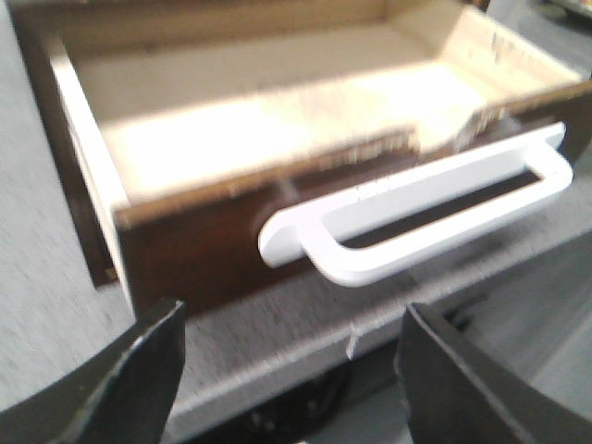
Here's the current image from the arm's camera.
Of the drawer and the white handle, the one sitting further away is the drawer.
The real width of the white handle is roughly 4.2 cm.
